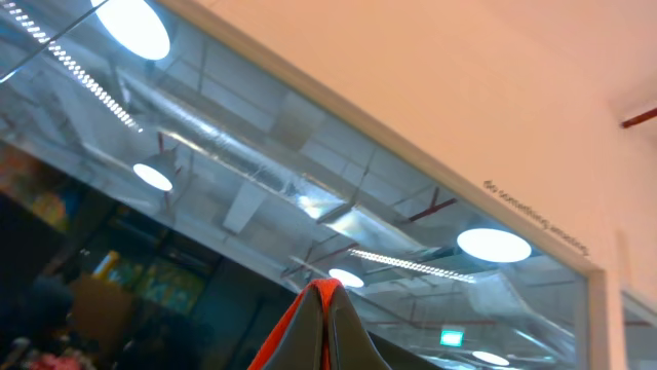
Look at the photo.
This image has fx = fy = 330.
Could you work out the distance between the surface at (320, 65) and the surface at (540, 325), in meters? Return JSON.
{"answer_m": 3.29}
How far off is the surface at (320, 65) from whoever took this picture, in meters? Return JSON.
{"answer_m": 0.89}
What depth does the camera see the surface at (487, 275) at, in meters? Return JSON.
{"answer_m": 2.78}
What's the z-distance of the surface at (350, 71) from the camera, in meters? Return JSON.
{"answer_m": 0.92}
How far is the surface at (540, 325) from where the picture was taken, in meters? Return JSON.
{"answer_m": 3.00}
